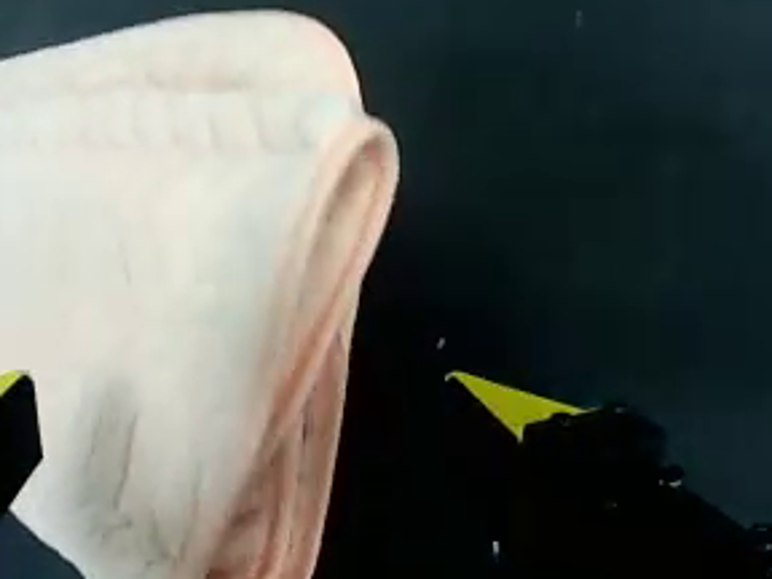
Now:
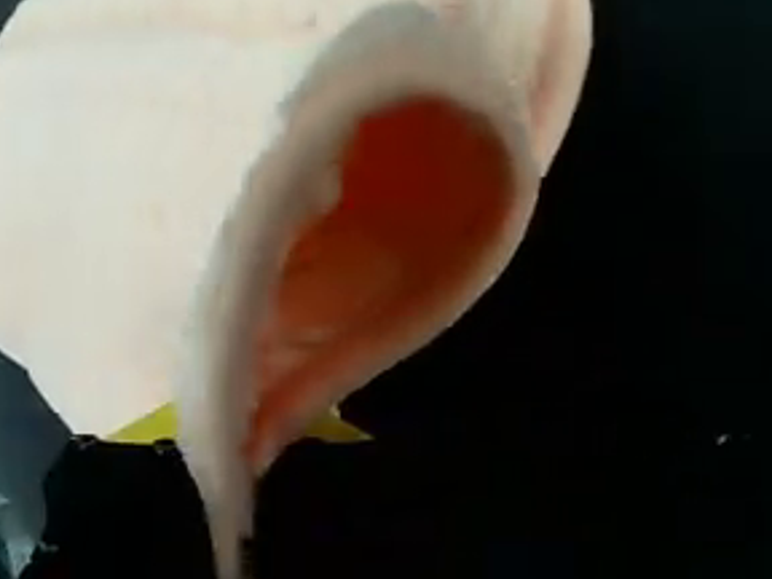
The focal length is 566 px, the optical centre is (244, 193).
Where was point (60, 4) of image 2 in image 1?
out of view
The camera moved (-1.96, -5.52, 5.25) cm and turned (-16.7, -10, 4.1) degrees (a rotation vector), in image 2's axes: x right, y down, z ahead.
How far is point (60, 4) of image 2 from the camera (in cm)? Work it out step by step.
Same point in image 1: out of view, so can't triangulate
Estimated depth ≈ 23.4 cm
